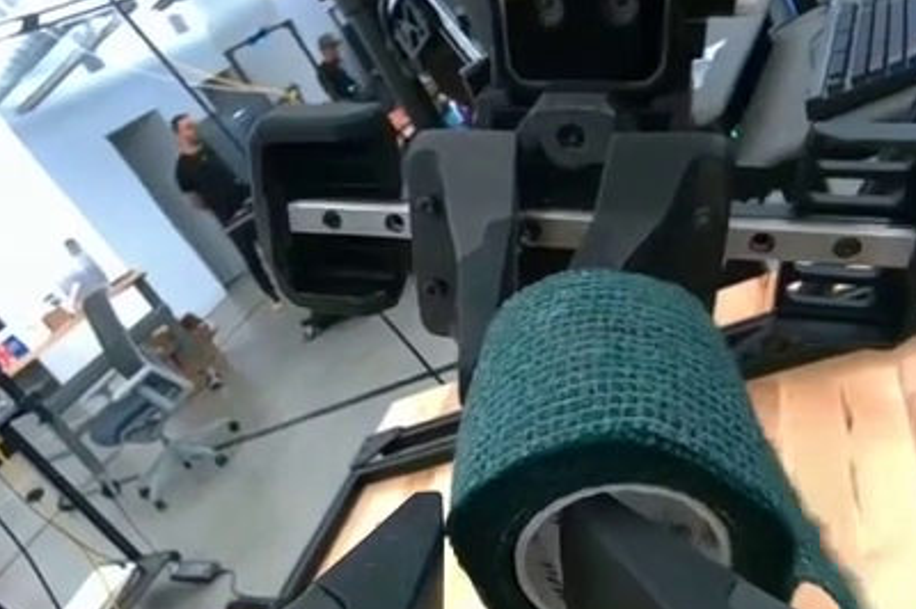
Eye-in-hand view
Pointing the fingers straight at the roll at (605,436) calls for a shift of 0.5 inches to the right and 0.7 inches up.
